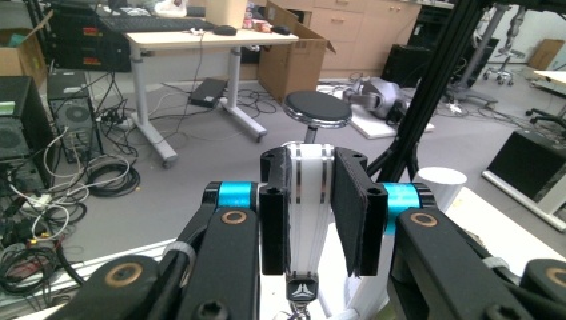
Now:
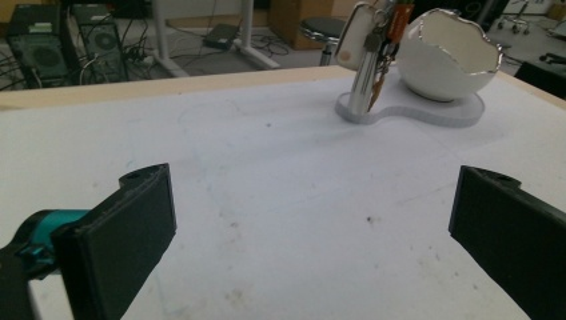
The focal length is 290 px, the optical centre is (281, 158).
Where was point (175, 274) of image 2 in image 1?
out of view
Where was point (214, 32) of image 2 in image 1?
[200, 89]
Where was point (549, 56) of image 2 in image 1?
[534, 112]
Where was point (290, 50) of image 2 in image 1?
[278, 107]
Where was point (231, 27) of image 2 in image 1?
[219, 82]
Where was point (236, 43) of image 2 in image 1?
[223, 102]
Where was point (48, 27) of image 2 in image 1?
[11, 107]
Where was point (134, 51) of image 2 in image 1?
[112, 113]
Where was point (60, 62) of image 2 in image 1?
[21, 142]
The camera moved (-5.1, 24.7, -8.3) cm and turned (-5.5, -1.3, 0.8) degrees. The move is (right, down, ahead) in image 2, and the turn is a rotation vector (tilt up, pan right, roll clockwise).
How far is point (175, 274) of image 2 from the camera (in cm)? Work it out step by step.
Same point in image 1: out of view, so can't triangulate
Depth ≈ 18.9 cm
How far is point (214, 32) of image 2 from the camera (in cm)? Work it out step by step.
Same point in image 1: (200, 89)
Lens distortion: small
With the camera's turn undone = (200, 89) rotated by (5.5, 1.3, -0.8) degrees = (204, 60)
Parallax in y = 60 − 32 = 28 px
Pixels from centre = 60 − 158 = -98 px
Depth = (focal length × move down − pixels from centre × move ahead) ÷ parallax = (290 × 24.7 − (-98) × (-8.3)) ÷ 28 = (7163 − 813.4) ÷ 28 = 6349.6 ÷ 28 = 226.8 cm
